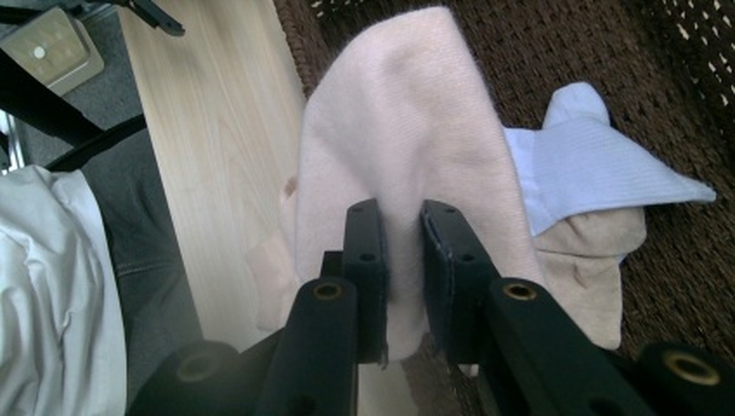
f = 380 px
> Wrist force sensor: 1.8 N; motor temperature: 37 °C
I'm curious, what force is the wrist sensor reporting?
The wrist force sensor is reporting 1.8 N.
> Is the spot at pixel (x=600, y=125) or is the spot at pixel (x=498, y=229) the farther one from the camera?
Of the spot at pixel (x=600, y=125) and the spot at pixel (x=498, y=229), the one farther from the camera is the spot at pixel (x=600, y=125).
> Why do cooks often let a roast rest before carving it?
Resting helps the meat hold on to more of its juices when it is cut.
> distance from camera to the spot at pixel (x=221, y=214)? No need to be exact.
The spot at pixel (x=221, y=214) is at a depth of 0.33 meters.
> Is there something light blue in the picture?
Yes, there is.
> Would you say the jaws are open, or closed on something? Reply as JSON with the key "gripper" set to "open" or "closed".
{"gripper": "closed"}
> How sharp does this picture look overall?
A bit soft and grainy
> From where this photo was taken, how far away is the pale pink sock seen at (x=399, y=137)? No need to be exact.
The estimated depth of the pale pink sock seen at (x=399, y=137) from the camera is 0.10 meters.
> Depth reading at the beige cloth seen at (x=598, y=260)? No need to be exact.
The beige cloth seen at (x=598, y=260) has a depth from the camera of 0.24 meters.
